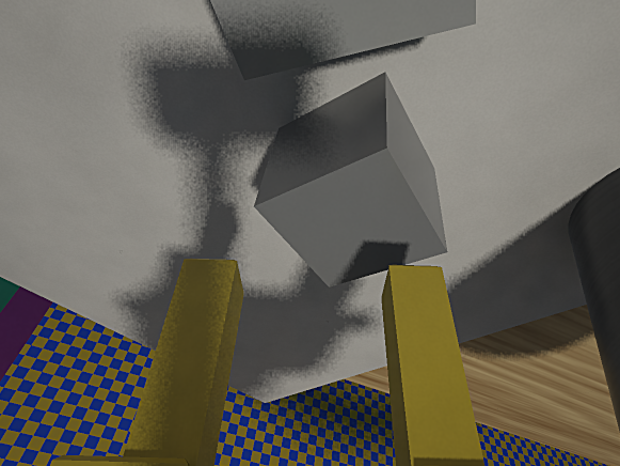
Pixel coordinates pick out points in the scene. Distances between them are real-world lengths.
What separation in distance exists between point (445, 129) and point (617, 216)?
63 mm

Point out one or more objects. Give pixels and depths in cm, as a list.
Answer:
- cube (353, 186): 10.8 cm

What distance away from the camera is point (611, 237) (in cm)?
12.9

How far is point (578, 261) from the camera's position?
0.148 meters

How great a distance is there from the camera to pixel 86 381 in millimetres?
519

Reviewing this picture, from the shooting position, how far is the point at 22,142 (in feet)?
0.545

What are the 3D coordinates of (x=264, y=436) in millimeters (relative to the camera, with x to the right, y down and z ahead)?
(-64, 286, 571)

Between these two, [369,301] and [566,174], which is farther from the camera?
[369,301]

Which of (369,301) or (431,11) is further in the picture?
(369,301)

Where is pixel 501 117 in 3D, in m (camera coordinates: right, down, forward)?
(0.063, -0.038, 0.133)

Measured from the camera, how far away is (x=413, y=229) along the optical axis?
11.6cm

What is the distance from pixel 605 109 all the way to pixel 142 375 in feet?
1.897

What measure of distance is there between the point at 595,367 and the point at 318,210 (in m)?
0.229

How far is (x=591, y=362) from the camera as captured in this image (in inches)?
9.36

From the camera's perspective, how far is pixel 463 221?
16.8 centimetres

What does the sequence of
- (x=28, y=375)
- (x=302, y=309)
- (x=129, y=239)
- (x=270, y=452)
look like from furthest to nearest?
(x=270, y=452) > (x=28, y=375) > (x=302, y=309) > (x=129, y=239)

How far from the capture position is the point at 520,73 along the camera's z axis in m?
0.122

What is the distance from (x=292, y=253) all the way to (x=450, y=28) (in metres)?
0.125
